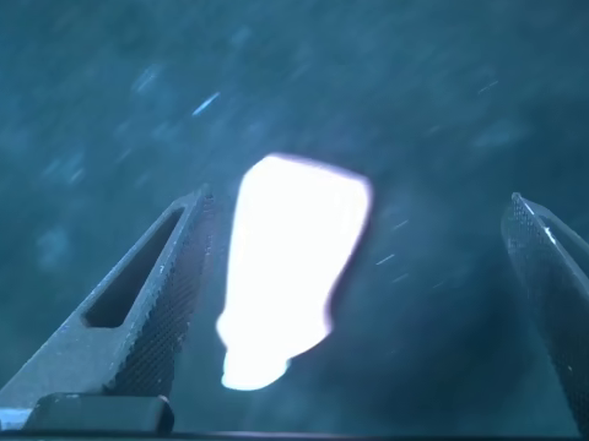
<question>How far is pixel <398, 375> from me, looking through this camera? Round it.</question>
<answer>In this image, the depth of pixel <398, 375> is roughly 0.21 metres.</answer>
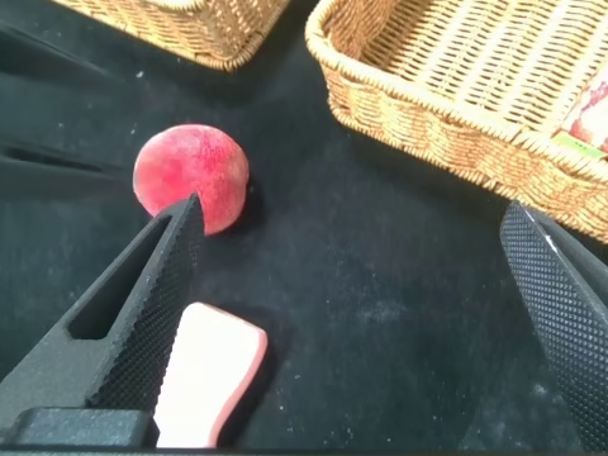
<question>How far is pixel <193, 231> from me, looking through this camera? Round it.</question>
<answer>In this image, the depth of pixel <193, 231> is roughly 0.12 metres.</answer>
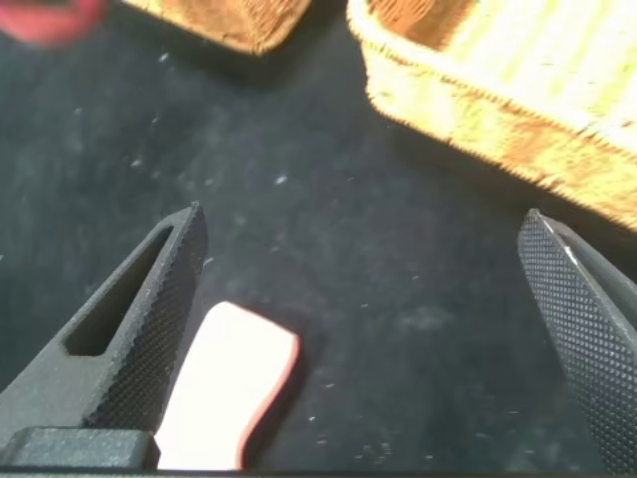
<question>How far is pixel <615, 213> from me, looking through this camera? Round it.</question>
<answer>In this image, the depth of pixel <615, 213> is roughly 0.21 metres.</answer>
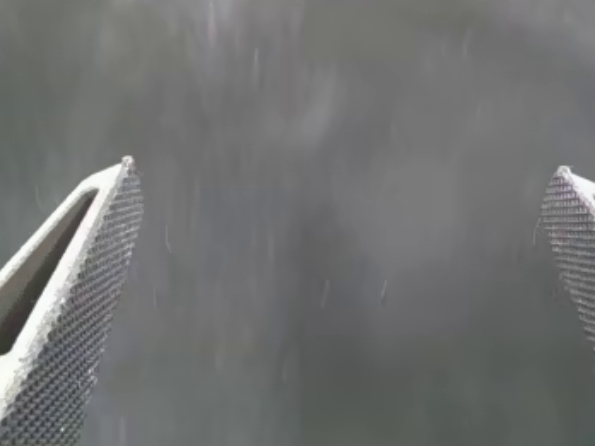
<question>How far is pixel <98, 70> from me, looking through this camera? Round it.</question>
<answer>In this image, the depth of pixel <98, 70> is roughly 0.24 metres.</answer>
